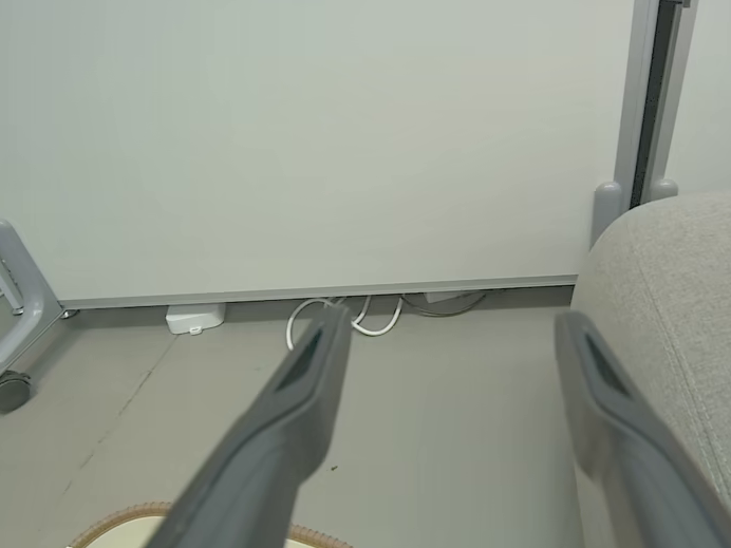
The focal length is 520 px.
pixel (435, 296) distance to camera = 913 mm
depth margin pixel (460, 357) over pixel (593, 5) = 209 mm
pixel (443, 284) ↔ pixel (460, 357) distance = 126 mm
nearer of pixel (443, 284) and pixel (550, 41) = Pixel (550, 41)
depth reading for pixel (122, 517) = 484 mm
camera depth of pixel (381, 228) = 804 mm
